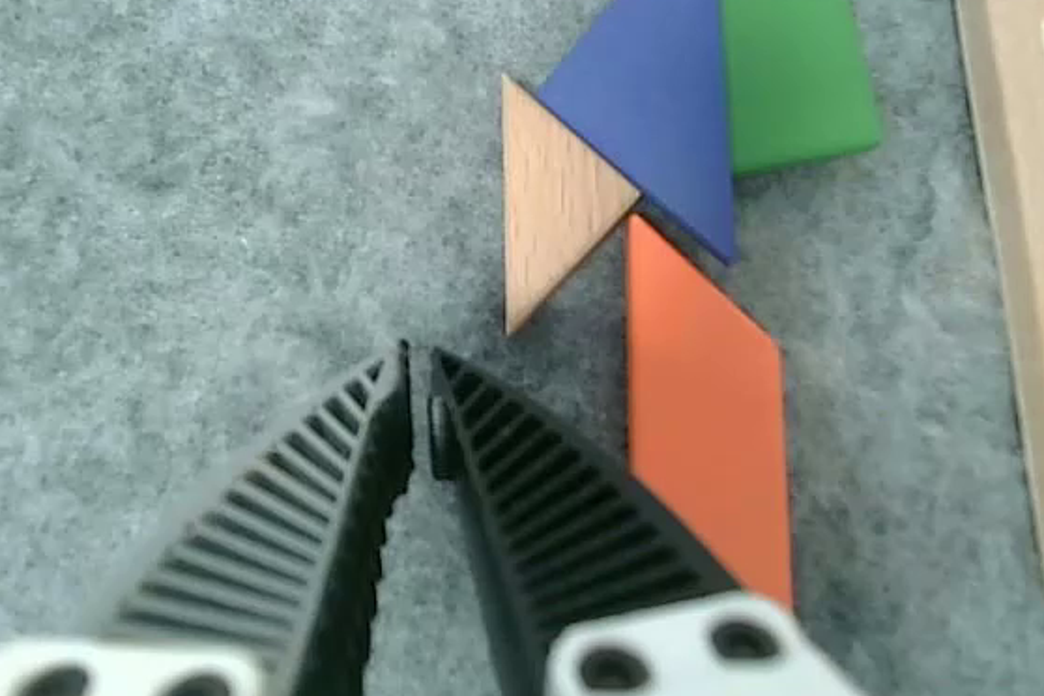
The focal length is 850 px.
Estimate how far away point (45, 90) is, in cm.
14.7
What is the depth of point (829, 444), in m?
0.14
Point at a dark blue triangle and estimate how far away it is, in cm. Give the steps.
Pixel: (637, 88)
Edges: (539, 90), (724, 78)
Size in pixels = √((724 - 539)² + (90 - 78)²) = 185 px
Real size ≈ 2.9 cm
Depth = focal length × real size / size in pixels = 850 × 2.9 / 185 = 13.3 cm
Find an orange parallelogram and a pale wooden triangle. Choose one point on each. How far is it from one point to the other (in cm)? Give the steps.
Orange parallelogram: at (708, 375), depth ≈ 12.8 cm
Pale wooden triangle: at (565, 195), depth ≈ 13.5 cm
Offset across the image ≈ 3.4 cm
Depth offset = 13.5 - 12.8 = 0.7 cm
Straight-line distance = √(offset across the image² + depth offset²) = √(3.4² + 0.7²) = 3.5 cm
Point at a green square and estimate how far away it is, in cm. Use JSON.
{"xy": [797, 79], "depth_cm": 14.2}
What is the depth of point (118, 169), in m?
0.14
